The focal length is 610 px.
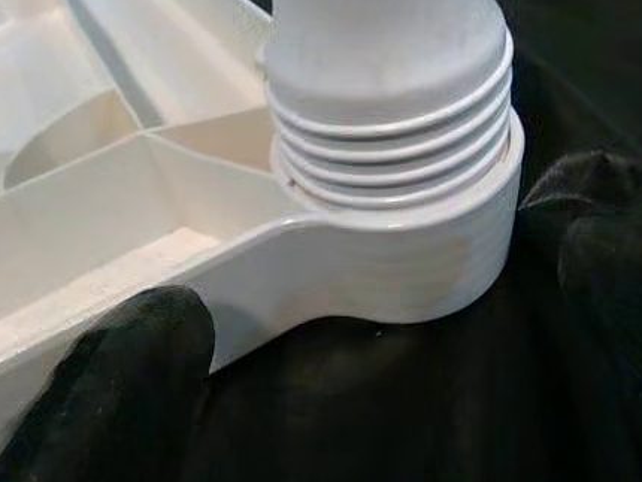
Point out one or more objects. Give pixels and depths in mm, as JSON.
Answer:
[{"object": "socket", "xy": [397, 233], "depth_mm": 122}]

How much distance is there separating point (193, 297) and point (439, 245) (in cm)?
5.5

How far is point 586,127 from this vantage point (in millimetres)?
195

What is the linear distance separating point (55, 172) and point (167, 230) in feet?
0.12

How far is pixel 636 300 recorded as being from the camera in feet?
0.26

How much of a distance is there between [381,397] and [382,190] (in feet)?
0.16

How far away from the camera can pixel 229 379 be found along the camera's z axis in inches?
5.61

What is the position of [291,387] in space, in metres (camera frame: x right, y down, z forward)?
(-0.007, 0.033, 0.140)

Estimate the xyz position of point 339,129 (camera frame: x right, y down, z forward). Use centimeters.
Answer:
(0.3, -2.1, 11.0)

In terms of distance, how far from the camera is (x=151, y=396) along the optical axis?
0.247ft

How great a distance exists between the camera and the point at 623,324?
82 millimetres

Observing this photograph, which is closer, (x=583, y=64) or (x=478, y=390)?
(x=478, y=390)

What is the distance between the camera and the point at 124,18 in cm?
28.5

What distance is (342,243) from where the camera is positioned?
128 mm

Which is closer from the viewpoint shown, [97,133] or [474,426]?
[474,426]

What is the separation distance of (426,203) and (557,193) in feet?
0.23

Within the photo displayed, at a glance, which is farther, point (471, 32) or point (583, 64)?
point (583, 64)

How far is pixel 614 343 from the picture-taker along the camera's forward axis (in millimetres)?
87
